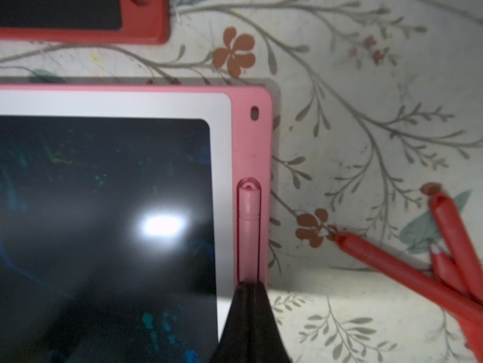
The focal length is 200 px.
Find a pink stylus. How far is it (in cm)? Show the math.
Position in the image: (249, 233)
Opposite edges: (249, 177), (249, 280)
Size in the image = 280 − 177 = 103 px
Physical size ≈ 4.6 cm
Distance from the camera = focal length × physical size / size in the image = 200 × 4.6 / 103 = 8.9 cm
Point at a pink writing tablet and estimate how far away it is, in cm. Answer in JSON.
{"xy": [220, 107], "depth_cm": 7.6}
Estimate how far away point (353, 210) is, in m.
0.088
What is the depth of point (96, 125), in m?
0.080
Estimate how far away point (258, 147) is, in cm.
7.9
